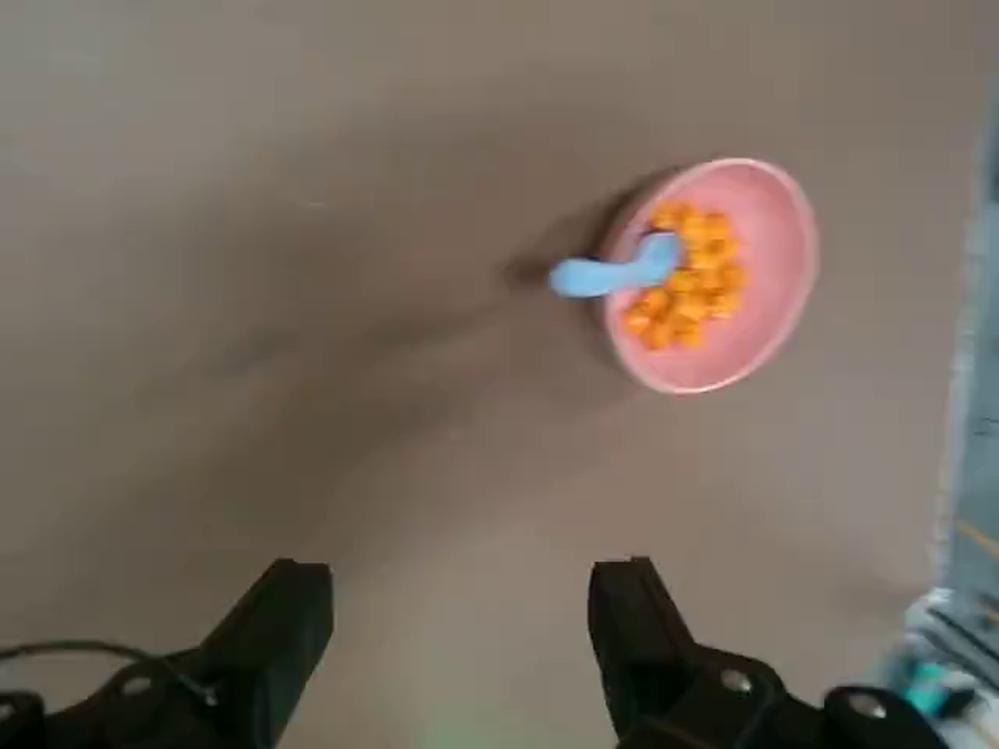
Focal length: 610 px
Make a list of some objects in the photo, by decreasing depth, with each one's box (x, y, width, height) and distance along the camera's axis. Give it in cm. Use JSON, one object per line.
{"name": "orange food cube", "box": [673, 321, 31, 27], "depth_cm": 38.2}
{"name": "orange food cube", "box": [709, 289, 31, 29], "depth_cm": 38.1}
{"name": "orange food cube", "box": [698, 268, 26, 25], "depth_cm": 37.6}
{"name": "orange food cube", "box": [720, 262, 28, 27], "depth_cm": 37.6}
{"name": "orange food cube", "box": [673, 292, 36, 29], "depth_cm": 37.4}
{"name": "orange food cube", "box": [642, 320, 31, 30], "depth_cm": 37.3}
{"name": "orange food cube", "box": [665, 268, 33, 25], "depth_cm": 37.1}
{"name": "orange food cube", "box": [709, 237, 29, 27], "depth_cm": 36.9}
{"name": "orange food cube", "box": [637, 287, 31, 28], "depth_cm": 36.9}
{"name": "orange food cube", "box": [688, 245, 32, 27], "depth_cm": 36.6}
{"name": "orange food cube", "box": [623, 306, 29, 29], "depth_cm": 36.4}
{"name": "orange food cube", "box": [684, 239, 26, 26], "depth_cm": 36.3}
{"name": "orange food cube", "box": [704, 211, 27, 29], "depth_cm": 36.1}
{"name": "orange food cube", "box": [677, 209, 32, 34], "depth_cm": 35.5}
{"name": "pink bowl", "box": [603, 158, 215, 235], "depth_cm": 35.5}
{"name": "orange food cube", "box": [649, 200, 39, 31], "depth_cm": 34.8}
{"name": "blue spoon", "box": [549, 233, 130, 65], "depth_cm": 34.7}

